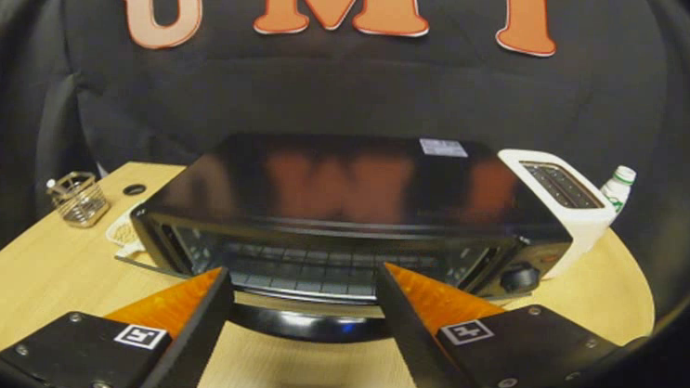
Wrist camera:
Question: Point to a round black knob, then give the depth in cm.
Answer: column 518, row 276, 22 centimetres

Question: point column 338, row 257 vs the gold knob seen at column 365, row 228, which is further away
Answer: not in frame

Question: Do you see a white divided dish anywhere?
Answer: no

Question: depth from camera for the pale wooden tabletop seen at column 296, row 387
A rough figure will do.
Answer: around 26 centimetres

